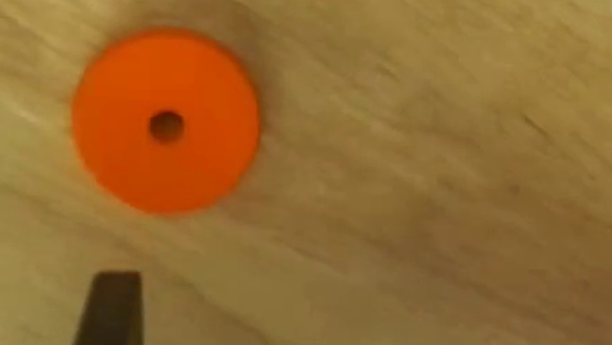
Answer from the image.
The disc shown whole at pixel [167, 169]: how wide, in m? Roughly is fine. 0.04m
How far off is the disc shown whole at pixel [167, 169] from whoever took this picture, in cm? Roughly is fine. 20cm
